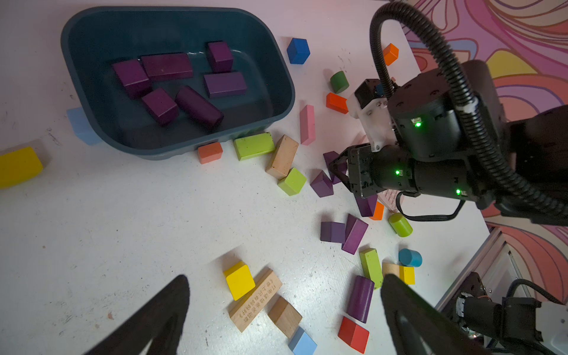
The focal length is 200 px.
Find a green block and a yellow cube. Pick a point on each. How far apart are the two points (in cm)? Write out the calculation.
Green block: pixel (253, 145), depth ≈ 30.5 cm
Yellow cube: pixel (239, 279), depth ≈ 24.7 cm
Difference in the image plane ≈ 16.3 cm
Depth difference = 30.5 − 24.7 = 5.8 cm
Distance = √(difference in the image plane² + depth difference²) = √(16.3² + 5.8²) = 17.3 cm
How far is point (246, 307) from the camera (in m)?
0.257
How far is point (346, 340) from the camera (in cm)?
29.9
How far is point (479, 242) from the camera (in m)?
0.527
